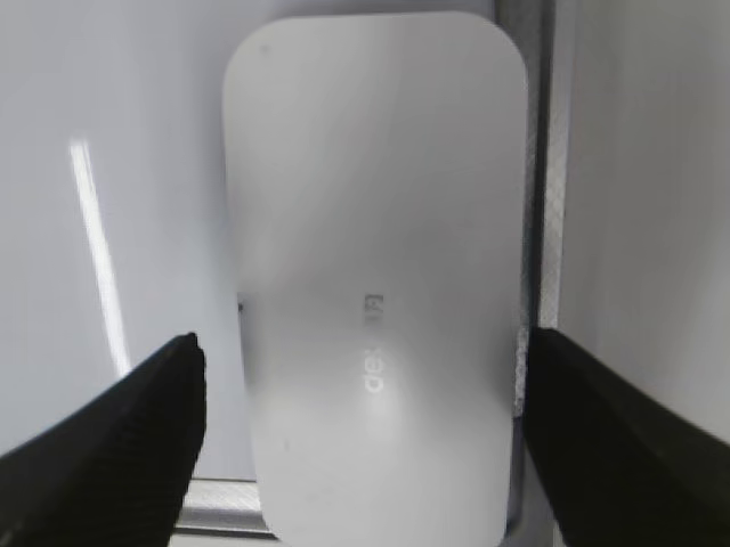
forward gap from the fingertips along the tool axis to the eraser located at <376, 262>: 0.6 centimetres
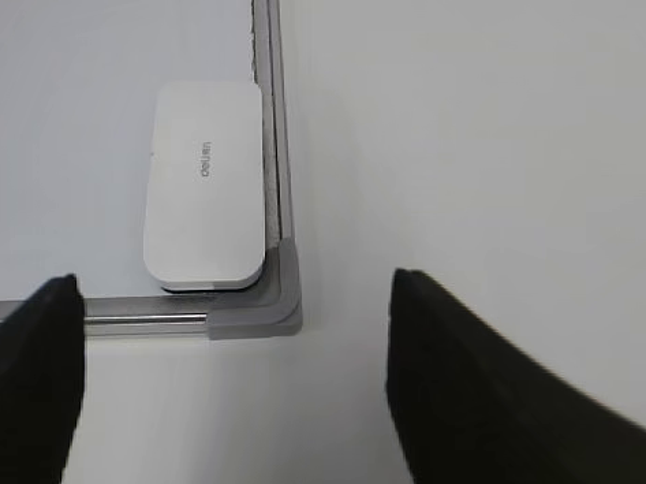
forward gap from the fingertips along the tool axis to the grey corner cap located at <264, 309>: 17.1 centimetres
